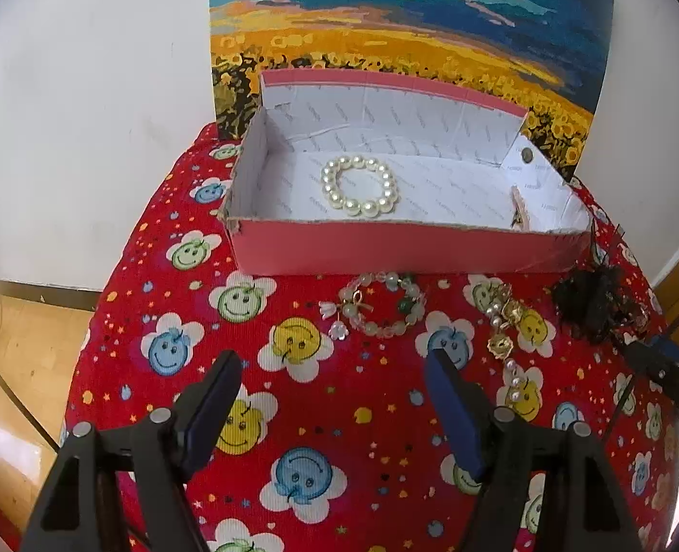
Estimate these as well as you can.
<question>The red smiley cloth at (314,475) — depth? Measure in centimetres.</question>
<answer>11.5 cm</answer>
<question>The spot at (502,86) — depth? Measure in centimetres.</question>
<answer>25.1 cm</answer>
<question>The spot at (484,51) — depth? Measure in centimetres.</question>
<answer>22.4 cm</answer>
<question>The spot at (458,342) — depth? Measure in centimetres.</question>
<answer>16.4 cm</answer>
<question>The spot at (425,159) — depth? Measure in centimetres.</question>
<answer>28.9 cm</answer>
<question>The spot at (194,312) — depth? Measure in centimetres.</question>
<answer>16.2 cm</answer>
